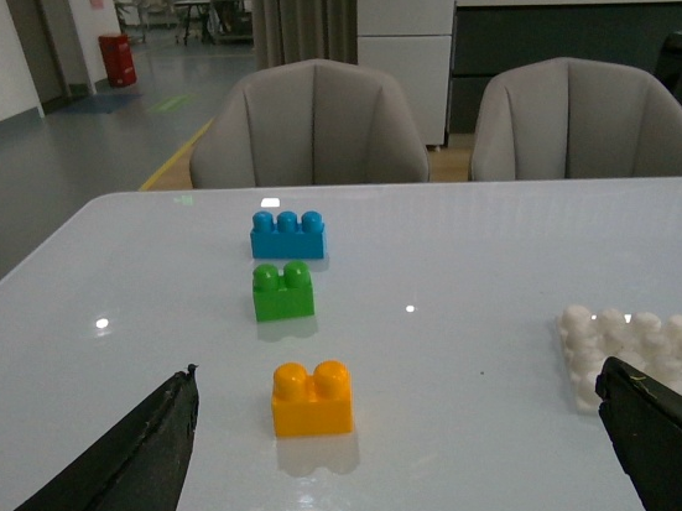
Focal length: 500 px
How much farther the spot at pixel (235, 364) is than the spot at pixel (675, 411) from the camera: 0.40 m.
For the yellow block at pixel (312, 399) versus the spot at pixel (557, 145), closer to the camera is the yellow block at pixel (312, 399).
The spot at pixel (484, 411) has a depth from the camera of 0.42 m.
